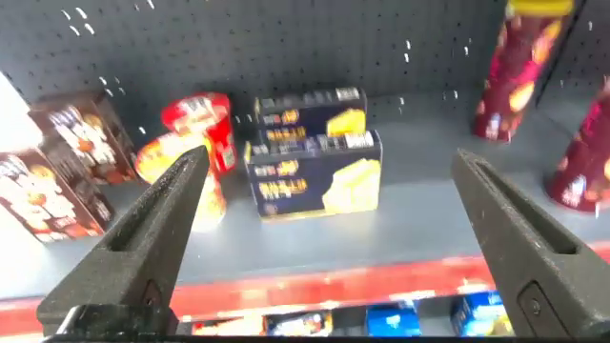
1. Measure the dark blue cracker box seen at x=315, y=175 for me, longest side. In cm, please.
15.4 centimetres
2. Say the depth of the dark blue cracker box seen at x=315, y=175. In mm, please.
366 millimetres
